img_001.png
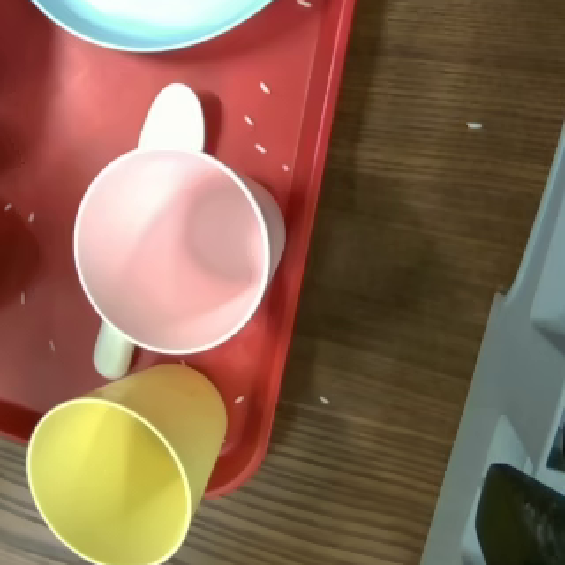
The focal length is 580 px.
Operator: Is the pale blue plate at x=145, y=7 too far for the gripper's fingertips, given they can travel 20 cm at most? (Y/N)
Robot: Y.
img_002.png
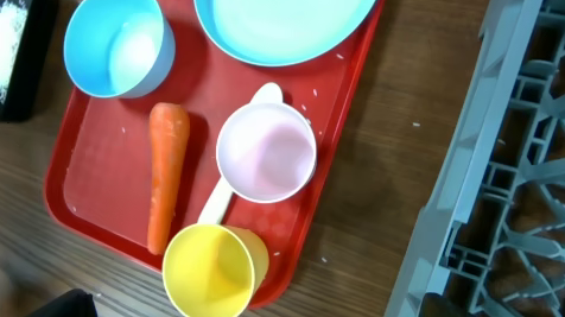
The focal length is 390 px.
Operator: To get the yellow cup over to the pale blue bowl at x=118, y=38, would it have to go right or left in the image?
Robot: left
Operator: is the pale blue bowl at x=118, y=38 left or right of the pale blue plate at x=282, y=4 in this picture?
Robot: left
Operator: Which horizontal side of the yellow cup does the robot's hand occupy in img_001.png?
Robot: right
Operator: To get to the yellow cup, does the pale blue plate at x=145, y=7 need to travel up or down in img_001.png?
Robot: down
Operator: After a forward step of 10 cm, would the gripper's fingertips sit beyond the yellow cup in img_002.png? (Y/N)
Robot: N.
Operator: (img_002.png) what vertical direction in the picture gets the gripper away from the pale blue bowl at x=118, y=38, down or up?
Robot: down
